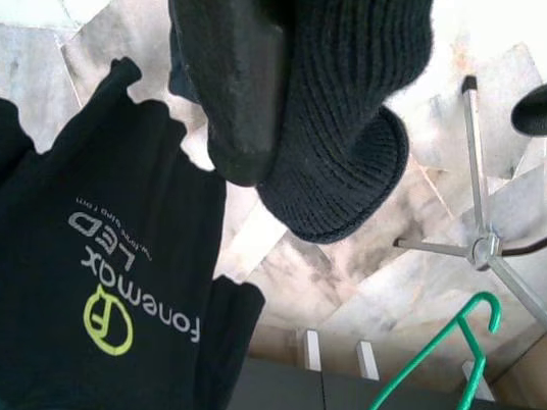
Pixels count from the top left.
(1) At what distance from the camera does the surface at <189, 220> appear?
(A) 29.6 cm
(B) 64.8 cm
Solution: (B) 64.8 cm
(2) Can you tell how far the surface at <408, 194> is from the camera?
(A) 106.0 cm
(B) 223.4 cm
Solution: (A) 106.0 cm
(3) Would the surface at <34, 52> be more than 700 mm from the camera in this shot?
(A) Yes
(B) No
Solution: (A) Yes
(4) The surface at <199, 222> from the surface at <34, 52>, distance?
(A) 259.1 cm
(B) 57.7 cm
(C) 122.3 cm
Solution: (B) 57.7 cm
